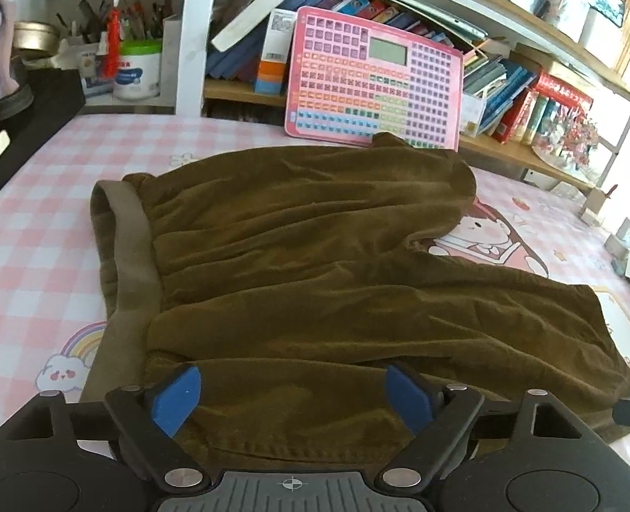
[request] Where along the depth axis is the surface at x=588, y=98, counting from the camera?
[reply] 662 mm
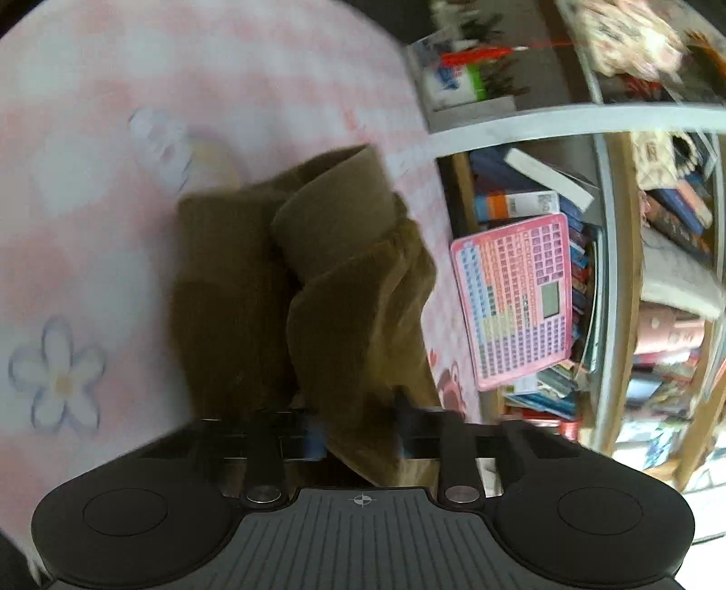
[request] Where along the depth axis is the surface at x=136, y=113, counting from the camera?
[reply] 97 mm
